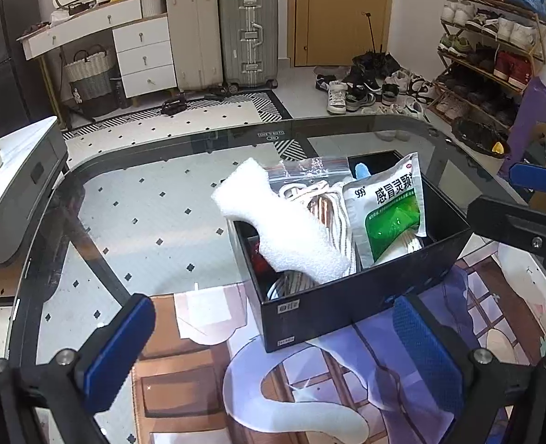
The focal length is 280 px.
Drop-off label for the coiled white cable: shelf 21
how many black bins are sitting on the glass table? There is one black bin on the table.
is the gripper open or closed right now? The gripper is open.
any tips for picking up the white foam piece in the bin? Grip gently, avoid crushing it.
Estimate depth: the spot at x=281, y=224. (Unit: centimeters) 16.4 centimetres
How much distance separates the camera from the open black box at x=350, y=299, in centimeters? 17.6 centimetres
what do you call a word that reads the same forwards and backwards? It's called a palindrome.
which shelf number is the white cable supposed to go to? It should go to shelf 21.
